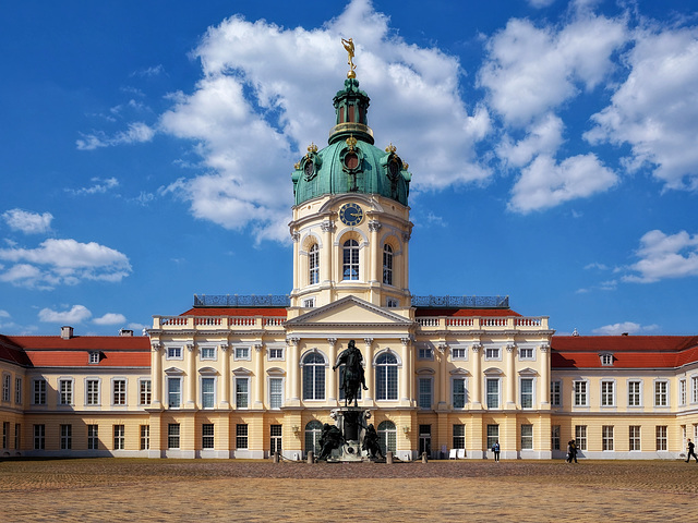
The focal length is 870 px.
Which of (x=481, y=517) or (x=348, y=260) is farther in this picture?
(x=348, y=260)

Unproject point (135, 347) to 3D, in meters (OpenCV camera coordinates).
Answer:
(-19.23, 7.72, 78.50)

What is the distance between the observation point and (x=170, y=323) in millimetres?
74438

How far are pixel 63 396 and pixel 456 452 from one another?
3431 centimetres

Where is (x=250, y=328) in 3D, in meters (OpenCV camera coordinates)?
(-8.38, 5.69, 73.88)

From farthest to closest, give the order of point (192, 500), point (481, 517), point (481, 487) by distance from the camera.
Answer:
point (481, 487) > point (192, 500) > point (481, 517)

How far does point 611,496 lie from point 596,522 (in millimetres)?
7564

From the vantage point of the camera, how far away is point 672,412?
7512 centimetres

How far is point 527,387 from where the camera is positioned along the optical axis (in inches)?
2901

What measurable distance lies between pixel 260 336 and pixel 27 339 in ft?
72.0

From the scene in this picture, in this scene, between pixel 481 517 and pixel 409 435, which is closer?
pixel 481 517

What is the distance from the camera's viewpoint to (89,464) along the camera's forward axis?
5297cm

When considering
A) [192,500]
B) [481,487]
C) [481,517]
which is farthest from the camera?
[481,487]

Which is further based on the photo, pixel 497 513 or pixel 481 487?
pixel 481 487

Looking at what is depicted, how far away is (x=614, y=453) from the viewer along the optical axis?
74.5 metres

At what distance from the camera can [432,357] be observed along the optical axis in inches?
2908

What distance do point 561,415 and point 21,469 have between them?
4675 cm

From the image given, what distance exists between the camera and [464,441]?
7344cm

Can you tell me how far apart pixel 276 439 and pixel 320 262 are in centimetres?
1565

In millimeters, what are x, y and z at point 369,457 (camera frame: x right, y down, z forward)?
(1193, 11577, 51469)

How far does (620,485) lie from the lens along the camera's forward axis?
30.3 m

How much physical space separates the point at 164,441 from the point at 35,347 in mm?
15383

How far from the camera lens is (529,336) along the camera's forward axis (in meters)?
73.8
